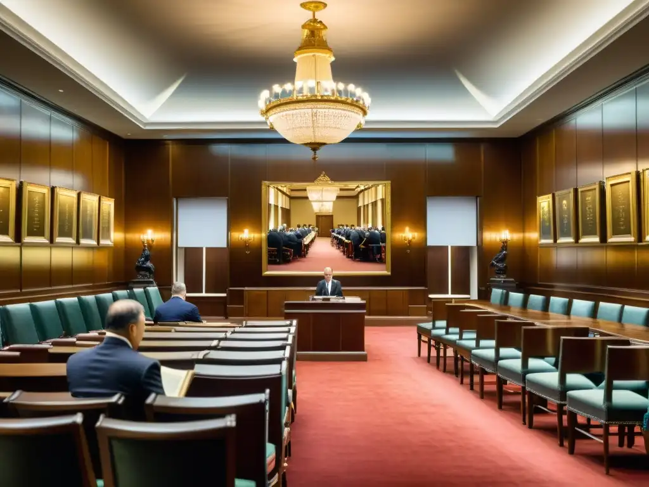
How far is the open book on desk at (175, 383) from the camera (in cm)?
268.8
